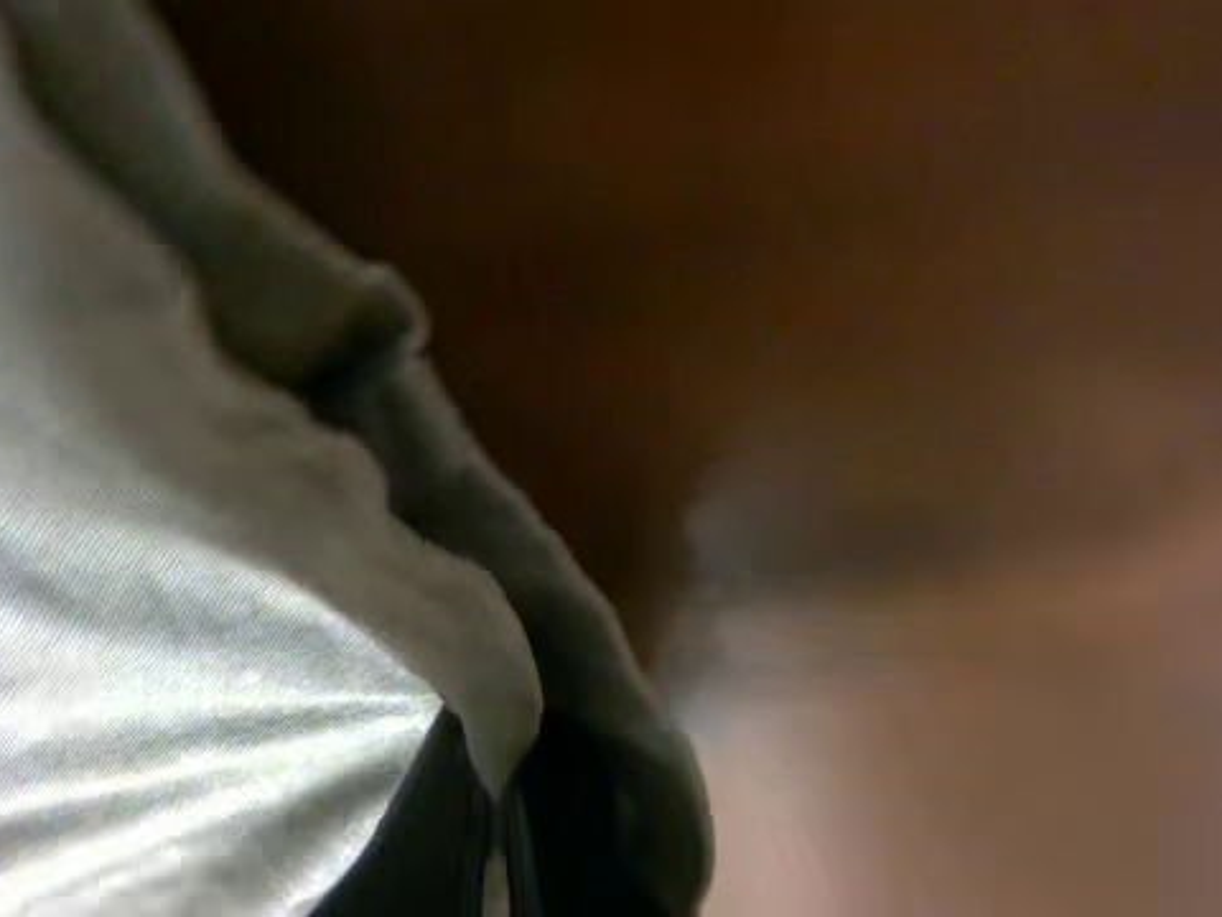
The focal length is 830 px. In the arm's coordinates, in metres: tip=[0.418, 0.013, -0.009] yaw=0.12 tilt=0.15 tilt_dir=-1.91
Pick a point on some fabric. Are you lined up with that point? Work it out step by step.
Fabric: pixel (90, 638)
Going straight down, the gripper lands at: (497, 751)
Offset right in the image ≈ -0.046 m
Offset up in the image ≈ 0.015 m
Image right, in the arm's axes = (cos(yaw), sin(yaw)) = (cos(0.12), sin(0.12)) = (0.993, 0.120)
Image up, in the arm's axes = (-sin(yaw), cos(yaw)) = (-0.120, 0.993)
Move = offset right × image right + offset up × image up = -0.046 × (0.993, 0.120) + 0.015 × (-0.120, 0.993) = (-0.047, 0.009) m
New position = tip + move = (0.418, 0.013) + (-0.047, 0.009) = (0.371, 0.022) m
Length of the move = √((-0.047)² + 0.009²) = 0.048 m
Lined up (within 0.02 m)? 0.048 ≥ 0.02, so no
